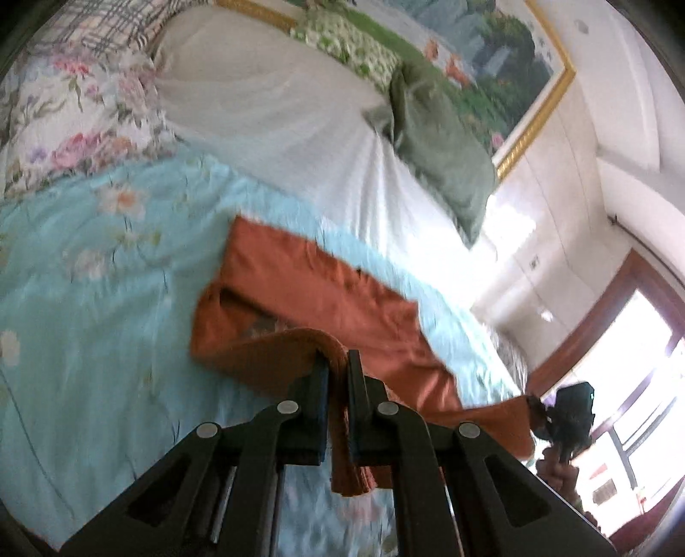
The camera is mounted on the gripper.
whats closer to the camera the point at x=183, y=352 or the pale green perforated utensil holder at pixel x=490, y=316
I'd need a view that shows the pale green perforated utensil holder, and this one doesn't.
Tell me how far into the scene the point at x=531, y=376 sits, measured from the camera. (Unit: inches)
64.1 inches.
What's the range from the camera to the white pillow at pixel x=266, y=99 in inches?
18.5 inches.
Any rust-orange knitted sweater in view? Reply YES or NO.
YES.
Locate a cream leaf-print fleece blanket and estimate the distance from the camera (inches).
No cream leaf-print fleece blanket in view, so I can't say.
